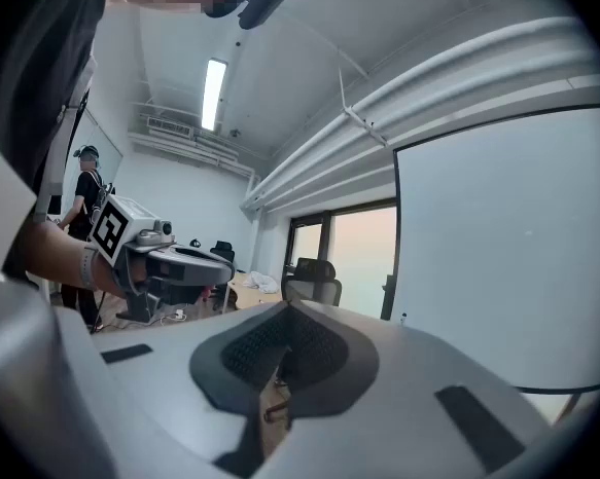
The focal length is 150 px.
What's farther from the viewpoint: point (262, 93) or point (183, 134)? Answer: Point (183, 134).
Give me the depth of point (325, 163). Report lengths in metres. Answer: 1.26 m.
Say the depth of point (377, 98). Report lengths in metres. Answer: 0.57 m.
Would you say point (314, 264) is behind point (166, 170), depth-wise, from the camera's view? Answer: No.
